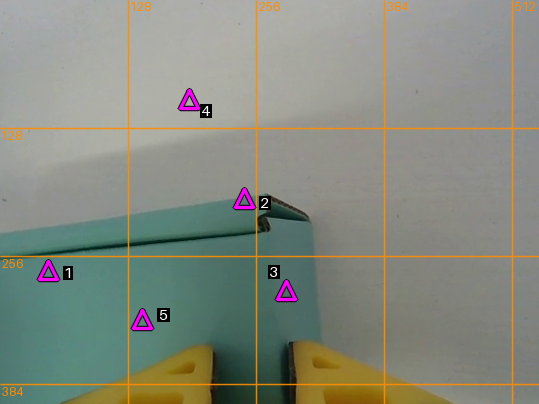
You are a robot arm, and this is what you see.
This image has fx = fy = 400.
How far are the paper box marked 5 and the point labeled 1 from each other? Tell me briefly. Roughly 0.033 m.
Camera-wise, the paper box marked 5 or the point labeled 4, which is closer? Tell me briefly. The paper box marked 5, I think.
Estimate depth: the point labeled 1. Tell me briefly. Approximately 0.104 m.
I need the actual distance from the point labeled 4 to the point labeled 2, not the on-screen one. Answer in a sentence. It's about 0.072 m.
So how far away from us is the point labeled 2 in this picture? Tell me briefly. Roughly 0.087 m from the viewpoint.
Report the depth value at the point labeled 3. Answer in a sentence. Its depth is about 0.090 m.
